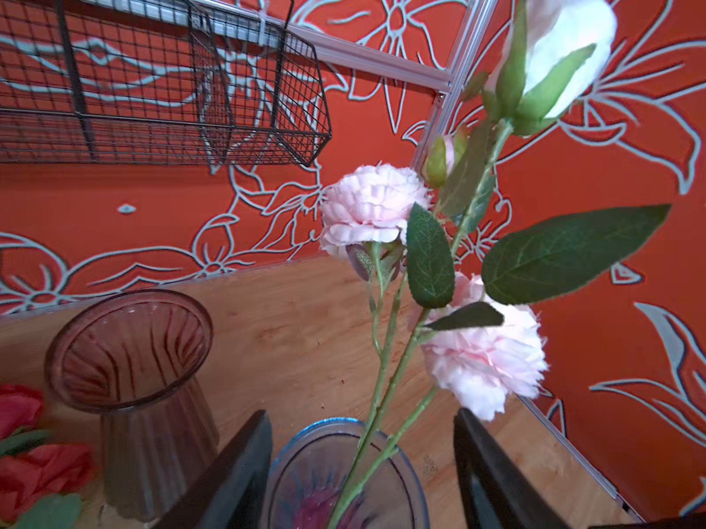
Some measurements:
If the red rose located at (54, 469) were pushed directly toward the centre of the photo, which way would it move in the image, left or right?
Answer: right
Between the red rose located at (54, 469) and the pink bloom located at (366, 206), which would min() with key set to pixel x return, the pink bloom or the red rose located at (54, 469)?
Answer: the red rose
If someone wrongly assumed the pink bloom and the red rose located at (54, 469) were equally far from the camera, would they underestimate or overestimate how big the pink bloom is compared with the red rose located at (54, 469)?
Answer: overestimate
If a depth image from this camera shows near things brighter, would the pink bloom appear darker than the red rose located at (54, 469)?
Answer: no
